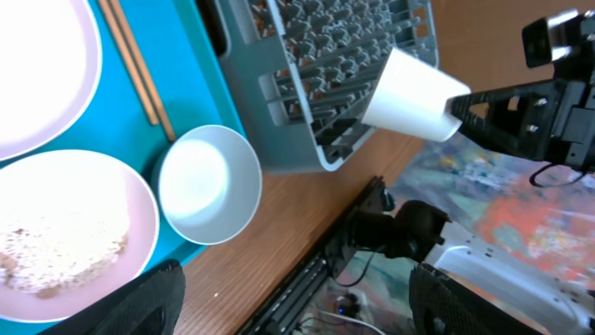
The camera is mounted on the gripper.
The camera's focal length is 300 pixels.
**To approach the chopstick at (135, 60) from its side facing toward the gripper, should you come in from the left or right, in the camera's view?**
right

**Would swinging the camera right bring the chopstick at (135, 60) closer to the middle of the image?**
no

